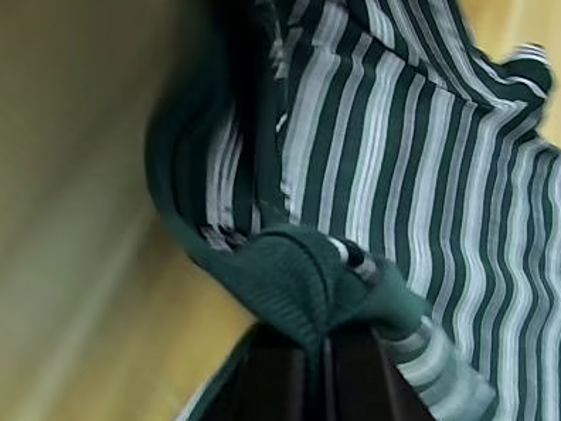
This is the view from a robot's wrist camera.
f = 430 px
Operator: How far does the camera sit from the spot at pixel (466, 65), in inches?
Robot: 10.2 in
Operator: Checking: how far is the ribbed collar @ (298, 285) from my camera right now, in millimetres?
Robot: 82 mm
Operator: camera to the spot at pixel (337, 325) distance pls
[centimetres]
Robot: 7.6 cm
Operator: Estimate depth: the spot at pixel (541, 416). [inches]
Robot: 7.9 in
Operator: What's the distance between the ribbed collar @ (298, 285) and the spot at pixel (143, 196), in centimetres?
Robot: 9.9 cm
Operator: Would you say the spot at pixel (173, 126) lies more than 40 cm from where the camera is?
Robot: Nope
